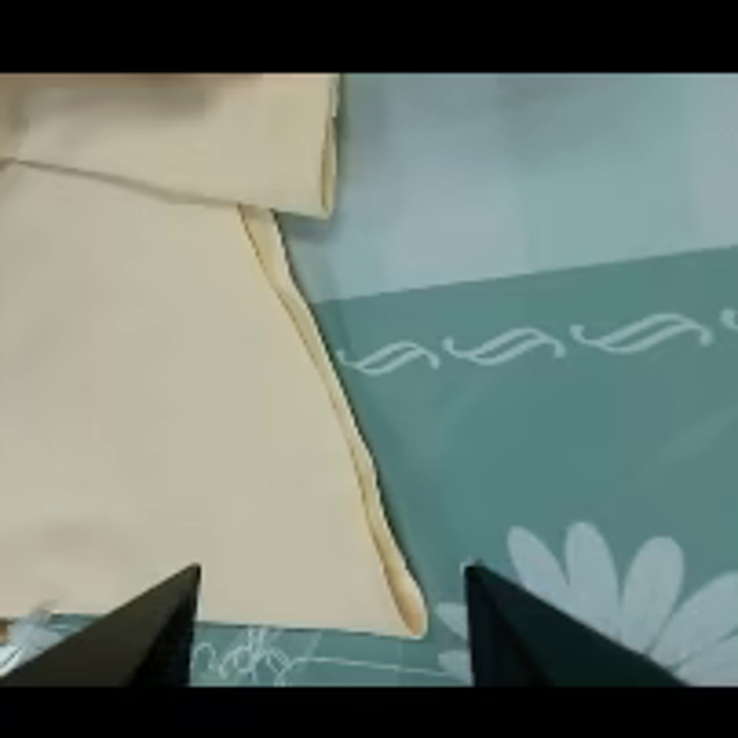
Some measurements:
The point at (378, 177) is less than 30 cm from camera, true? Yep
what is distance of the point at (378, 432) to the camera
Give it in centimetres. Approximately 25.8 cm.
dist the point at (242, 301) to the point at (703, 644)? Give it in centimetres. The distance is about 16.7 cm.
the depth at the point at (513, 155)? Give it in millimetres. Around 210 mm.
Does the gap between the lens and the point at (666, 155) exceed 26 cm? Nope
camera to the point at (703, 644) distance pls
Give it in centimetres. Looks like 23.6 cm.
